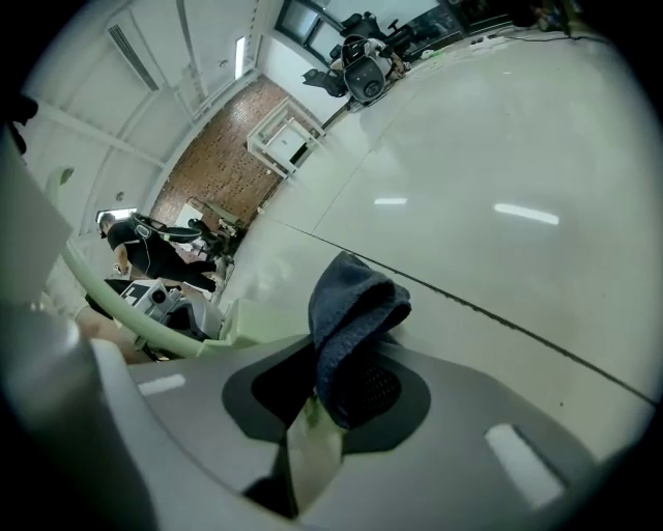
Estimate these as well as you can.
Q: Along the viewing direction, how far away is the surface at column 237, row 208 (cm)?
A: About 334cm.
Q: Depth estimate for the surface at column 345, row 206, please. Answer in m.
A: About 0.31m.
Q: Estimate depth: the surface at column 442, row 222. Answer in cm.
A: About 14cm.
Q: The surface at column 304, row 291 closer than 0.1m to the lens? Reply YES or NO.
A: NO.
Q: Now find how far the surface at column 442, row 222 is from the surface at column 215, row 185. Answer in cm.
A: About 432cm.
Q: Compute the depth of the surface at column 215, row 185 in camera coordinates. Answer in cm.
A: About 294cm.
